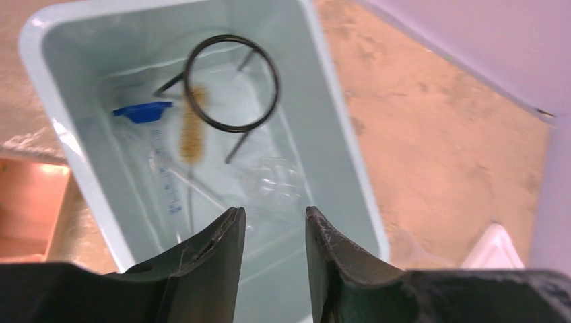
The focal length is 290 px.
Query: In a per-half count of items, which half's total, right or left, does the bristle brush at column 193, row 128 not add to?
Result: Right
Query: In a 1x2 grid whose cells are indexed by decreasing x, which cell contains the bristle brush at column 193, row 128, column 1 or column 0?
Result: Column 1
